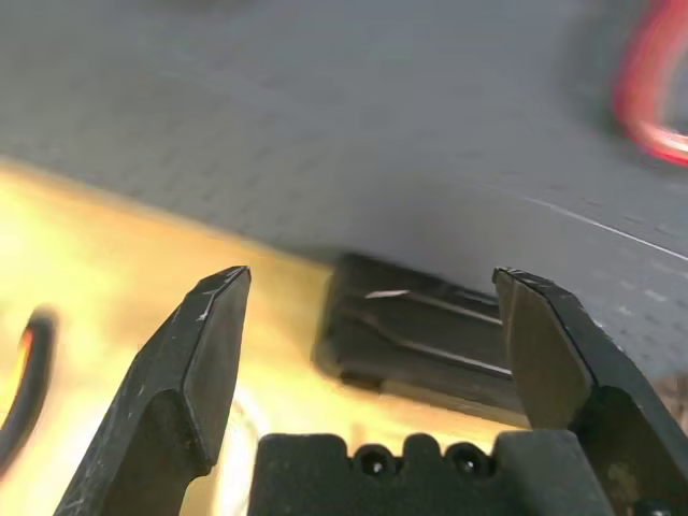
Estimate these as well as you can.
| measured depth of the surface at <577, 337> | 9 cm |
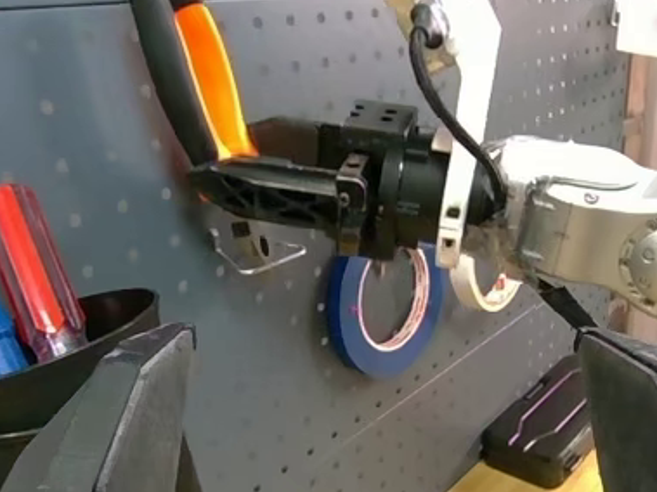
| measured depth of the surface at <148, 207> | 34 cm |
